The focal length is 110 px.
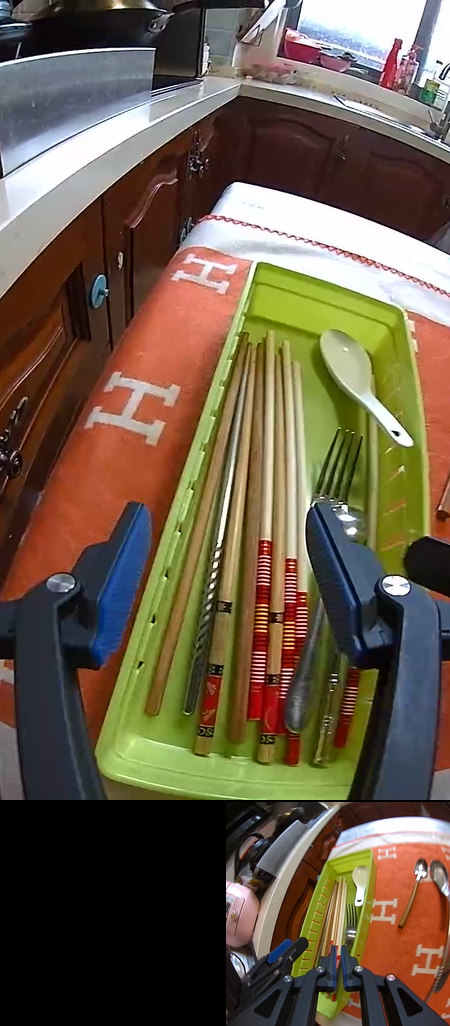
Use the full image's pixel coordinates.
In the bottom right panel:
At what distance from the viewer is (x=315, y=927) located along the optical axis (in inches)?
8.32

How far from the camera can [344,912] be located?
0.661 feet

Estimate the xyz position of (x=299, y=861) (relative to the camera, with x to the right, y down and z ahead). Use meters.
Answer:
(-0.134, -0.187, 0.320)

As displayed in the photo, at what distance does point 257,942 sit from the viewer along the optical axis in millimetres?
221

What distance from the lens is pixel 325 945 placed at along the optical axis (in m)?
0.20

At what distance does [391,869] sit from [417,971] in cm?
18.8

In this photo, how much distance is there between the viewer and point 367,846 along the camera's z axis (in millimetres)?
244

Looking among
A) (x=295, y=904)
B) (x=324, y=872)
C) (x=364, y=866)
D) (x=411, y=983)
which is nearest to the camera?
(x=411, y=983)

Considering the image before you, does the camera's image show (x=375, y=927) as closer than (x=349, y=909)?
Yes

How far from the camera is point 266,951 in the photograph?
22.6 centimetres

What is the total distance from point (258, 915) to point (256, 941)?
5.11 inches

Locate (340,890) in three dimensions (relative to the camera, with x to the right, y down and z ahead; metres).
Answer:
(0.006, -0.051, 0.227)

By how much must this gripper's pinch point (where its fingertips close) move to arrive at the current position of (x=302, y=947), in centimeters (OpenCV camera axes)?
(-4.9, 0.1, 0.8)

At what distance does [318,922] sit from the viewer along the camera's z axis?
8.56 inches

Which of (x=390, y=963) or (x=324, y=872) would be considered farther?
(x=324, y=872)

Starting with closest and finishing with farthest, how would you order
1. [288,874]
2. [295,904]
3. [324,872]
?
1. [324,872]
2. [288,874]
3. [295,904]

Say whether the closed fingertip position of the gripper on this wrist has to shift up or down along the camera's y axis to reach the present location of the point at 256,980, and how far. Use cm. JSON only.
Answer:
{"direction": "down", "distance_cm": 2.0}

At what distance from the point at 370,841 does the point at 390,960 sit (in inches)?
12.09

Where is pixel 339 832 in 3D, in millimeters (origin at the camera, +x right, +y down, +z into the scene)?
(13, -557, 555)

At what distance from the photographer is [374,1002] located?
41 mm

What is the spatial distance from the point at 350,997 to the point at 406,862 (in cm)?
27.6

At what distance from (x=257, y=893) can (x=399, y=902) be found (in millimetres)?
509

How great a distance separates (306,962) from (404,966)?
0.18 m

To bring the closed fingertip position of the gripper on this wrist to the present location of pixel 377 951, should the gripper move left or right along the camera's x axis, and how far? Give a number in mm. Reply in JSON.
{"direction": "right", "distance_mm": 61}

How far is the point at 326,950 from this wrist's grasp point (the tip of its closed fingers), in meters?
0.07

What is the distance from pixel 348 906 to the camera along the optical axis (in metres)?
0.20
